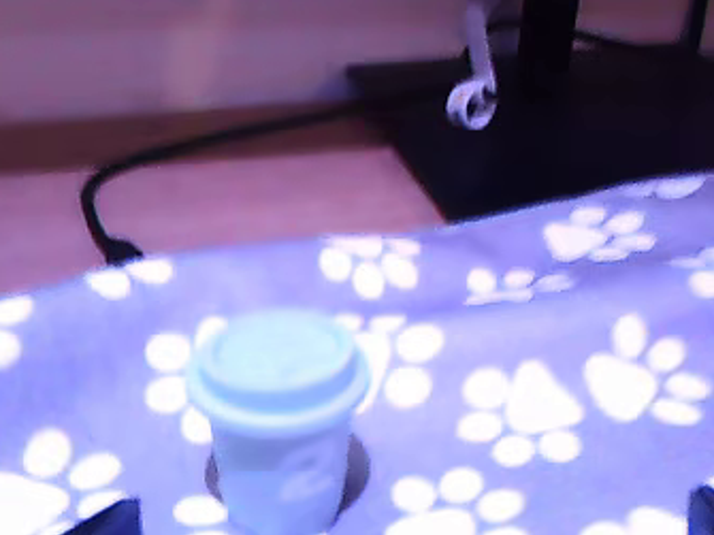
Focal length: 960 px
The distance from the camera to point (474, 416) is 23.3 centimetres.
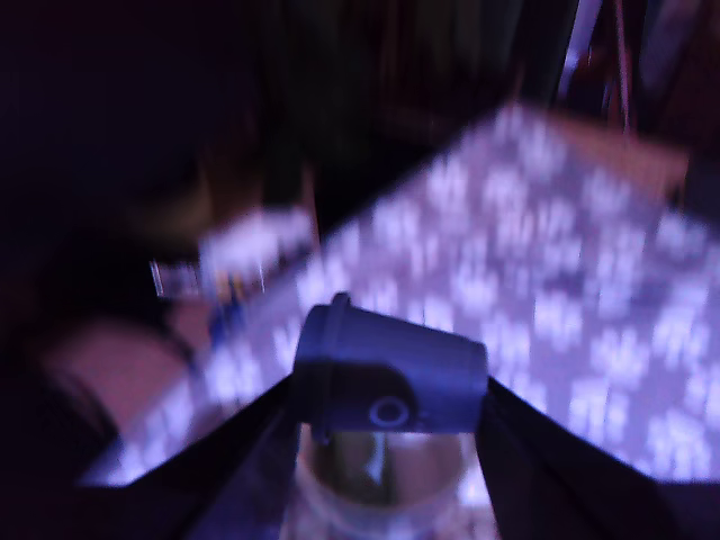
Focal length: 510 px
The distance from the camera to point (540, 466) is 8.2 centimetres.
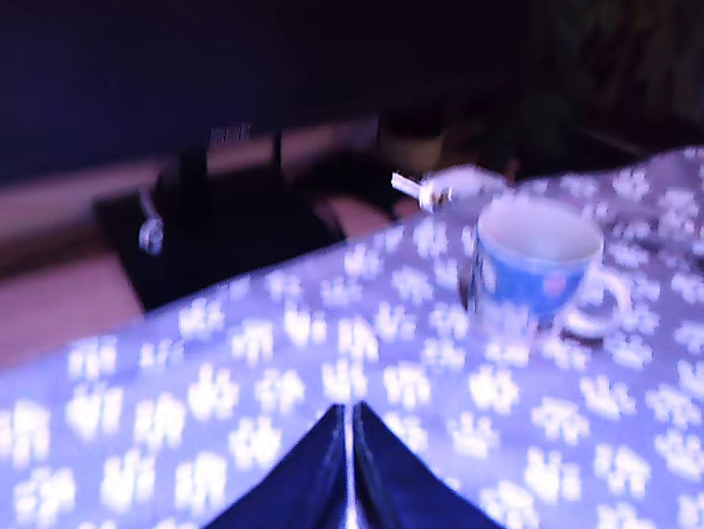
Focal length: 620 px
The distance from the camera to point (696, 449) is 38.7 centimetres.
